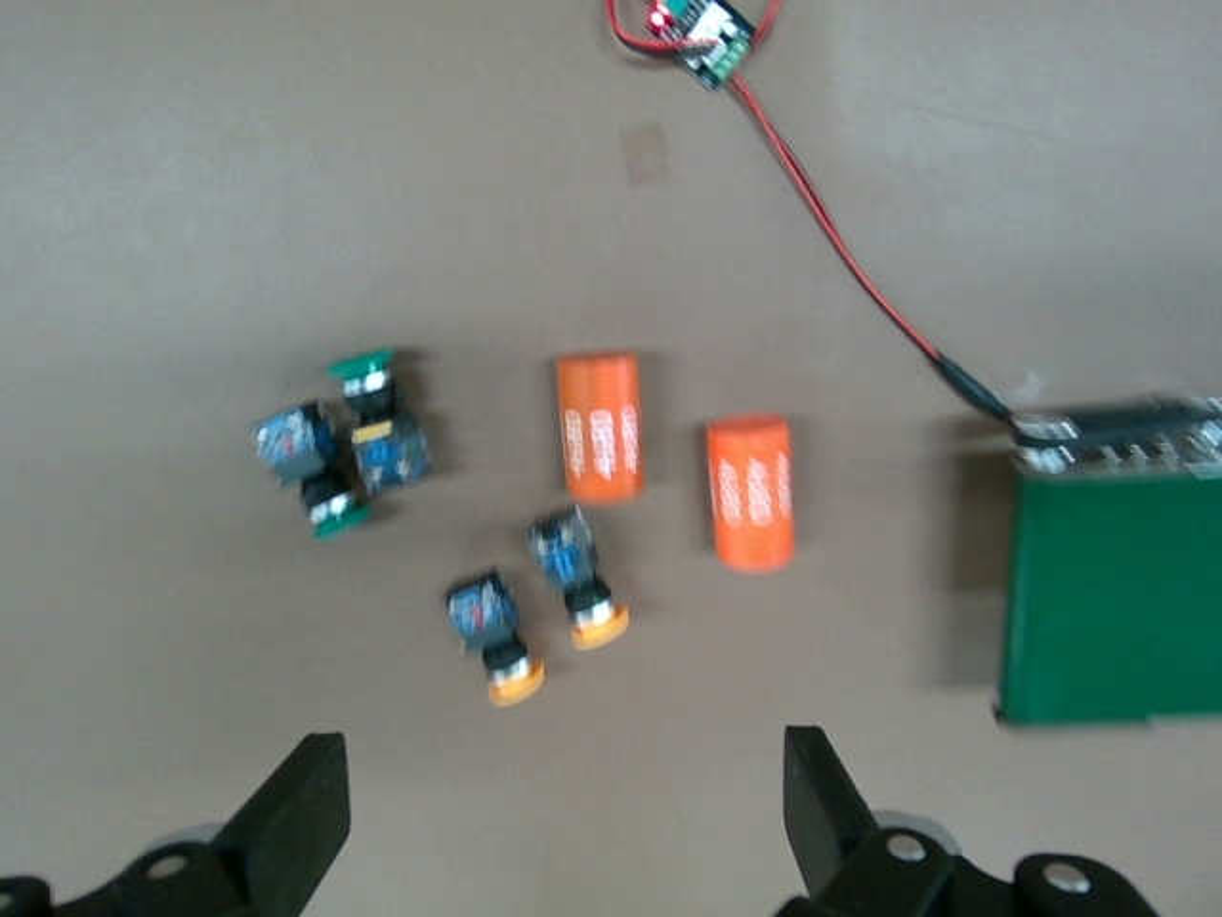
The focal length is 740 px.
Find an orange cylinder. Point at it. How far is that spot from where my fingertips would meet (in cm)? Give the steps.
Where the fingertips would meet: pixel (570, 746), depth ≈ 16.4 cm
Orange cylinder: pixel (596, 383), depth ≈ 40.6 cm
Ahead = object depth − fingertip depth = 40.6 − 16.4 = 24.2 cm
Right of the fingertips ≈ -0.1 cm
Down from the fingertips ≈ -10.8 cm
Distance = √(ahead² + right² + down²) = √(24.2² + (-0.1)² + (-10.8)²) = 26.5 cm
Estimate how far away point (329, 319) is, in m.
0.439
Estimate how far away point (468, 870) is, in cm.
55.5
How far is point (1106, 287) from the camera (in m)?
0.411
